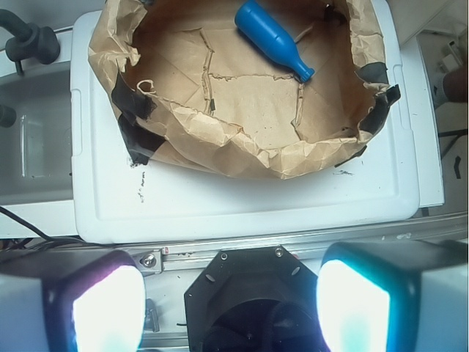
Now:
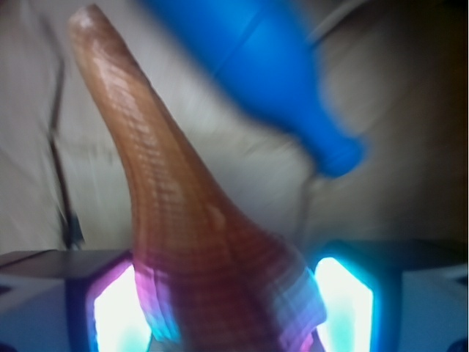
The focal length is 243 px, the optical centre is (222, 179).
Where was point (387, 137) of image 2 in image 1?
[327, 71]
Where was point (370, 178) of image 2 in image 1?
[323, 86]
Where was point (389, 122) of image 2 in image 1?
[328, 66]
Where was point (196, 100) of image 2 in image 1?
[258, 60]
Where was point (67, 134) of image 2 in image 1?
[213, 70]
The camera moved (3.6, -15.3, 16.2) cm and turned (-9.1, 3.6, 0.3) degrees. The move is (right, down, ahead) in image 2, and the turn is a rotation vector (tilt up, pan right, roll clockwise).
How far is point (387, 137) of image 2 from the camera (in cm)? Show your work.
Same point in image 1: (327, 71)
Lens distortion: too large to triangulate
Depth by eye: about 10.0 cm
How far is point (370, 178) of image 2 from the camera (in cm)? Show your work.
Same point in image 1: (323, 86)
Lens distortion: small
Corrected for the turn = (323, 86) rotated by (9.1, -3.6, -0.3) degrees = (312, 41)
Shift in y = 41 - 178 = -137 px
Pixels from centre = 41 - 179 = -138 px
Depth = (focal length * move down - pixels from centre * move ahead) / shift = (243 * (-15.3) - (-138) * 16.2) / (-137) = (-3717.9 - (-2235.6)) / (-137) = -1482.3 / (-137) = 10.8 cm
